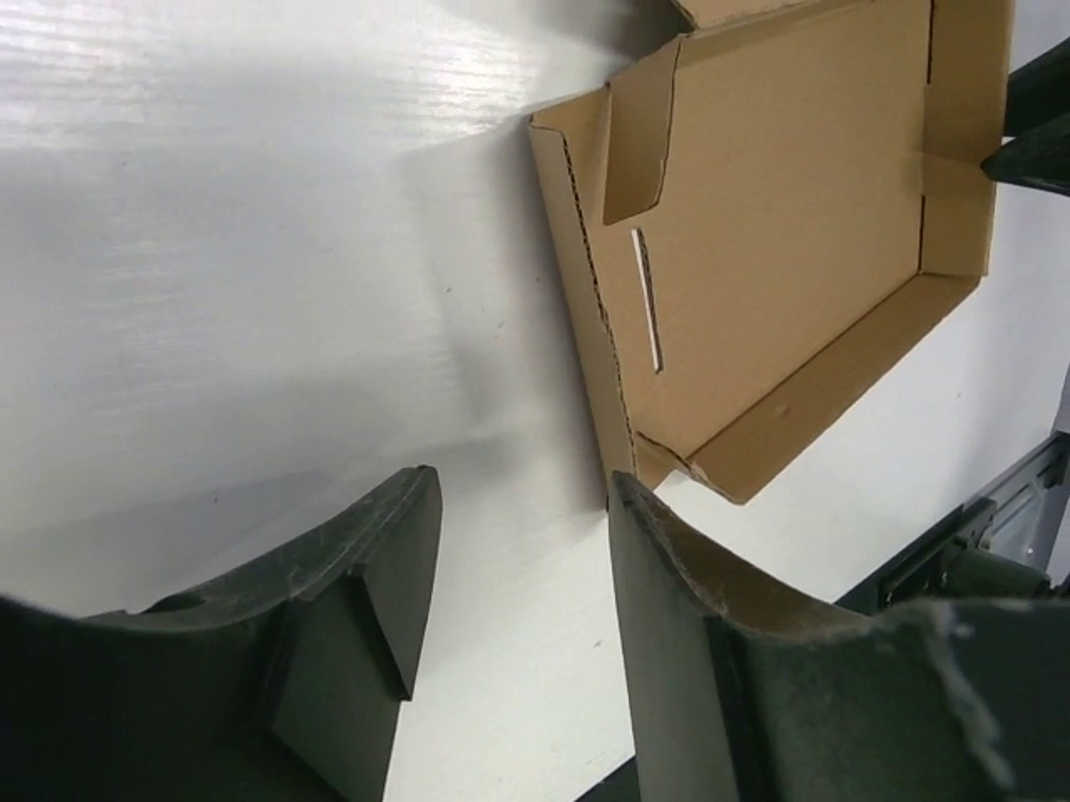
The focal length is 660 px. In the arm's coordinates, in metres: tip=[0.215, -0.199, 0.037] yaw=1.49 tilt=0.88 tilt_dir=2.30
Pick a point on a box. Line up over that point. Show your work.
Box: at (771, 196)
Where the gripper would land: (447, 440)
Error right in the image ≈ 0.138 m
Error up in the image ≈ 0.063 m
Image right, in the arm's axes = (cos(yaw), sin(yaw)) = (cos(1.49), sin(1.49)) = (0.081, 0.997)
Image up, in the arm's axes = (-sin(yaw), cos(yaw)) = (-0.997, 0.081)
Move = error right × image right + error up × image up = 0.138 × (0.081, 0.997) + 0.063 × (-0.997, 0.081) = (-0.052, 0.143) m
Goal = tip + move = (0.215, -0.199) + (-0.052, 0.143) = (0.163, -0.056) m
Length of the move = √((-0.052)² + 0.143²) = 0.152 m
Lined up before moving (within 0.02 m)? 0.152 ≥ 0.02, so no
